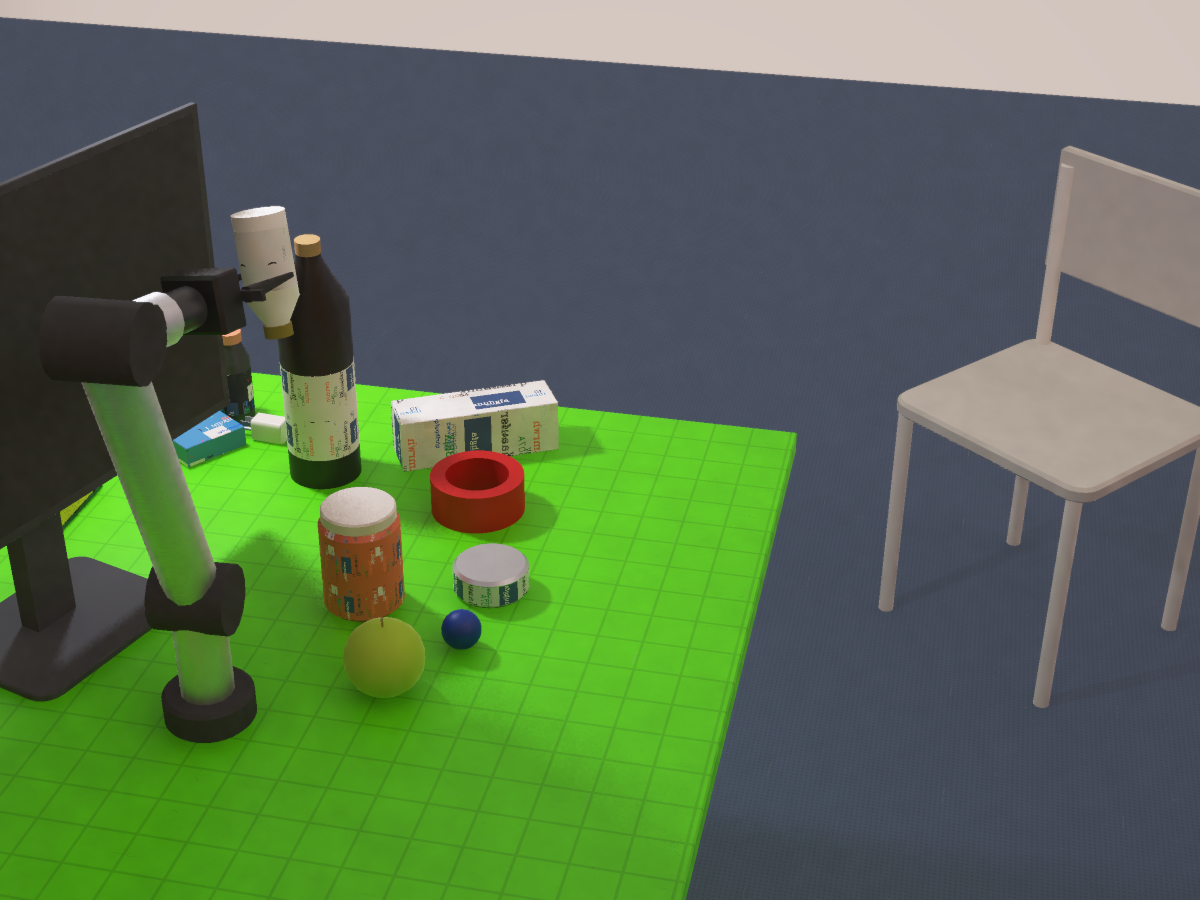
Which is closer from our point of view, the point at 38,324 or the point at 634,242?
the point at 38,324

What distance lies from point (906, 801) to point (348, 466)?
1268 mm

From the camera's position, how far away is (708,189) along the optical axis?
17.492ft

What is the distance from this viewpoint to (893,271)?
15.797 feet

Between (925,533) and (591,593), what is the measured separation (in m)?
1.831

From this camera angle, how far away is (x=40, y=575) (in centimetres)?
185.5

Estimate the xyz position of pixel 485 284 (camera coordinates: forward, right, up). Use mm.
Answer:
(4722, -307, 444)

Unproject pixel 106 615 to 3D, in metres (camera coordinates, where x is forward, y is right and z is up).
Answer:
(1.903, -0.533, -0.179)

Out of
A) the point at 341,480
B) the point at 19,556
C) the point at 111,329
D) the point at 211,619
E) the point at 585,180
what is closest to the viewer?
the point at 111,329

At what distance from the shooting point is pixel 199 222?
75.63 inches

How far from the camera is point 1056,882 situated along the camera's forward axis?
277.7 cm

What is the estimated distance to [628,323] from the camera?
14.830 feet

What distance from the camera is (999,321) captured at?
4.546 meters

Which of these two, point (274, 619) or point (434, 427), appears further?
point (434, 427)

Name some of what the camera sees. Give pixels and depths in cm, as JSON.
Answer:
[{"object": "box", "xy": [209, 439], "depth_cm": 220.3}, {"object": "bottle", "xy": [238, 378], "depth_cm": 226.0}]

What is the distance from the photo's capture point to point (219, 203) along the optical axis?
17.084ft

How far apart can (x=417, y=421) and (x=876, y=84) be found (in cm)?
440.5

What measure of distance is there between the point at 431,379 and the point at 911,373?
116.5 centimetres
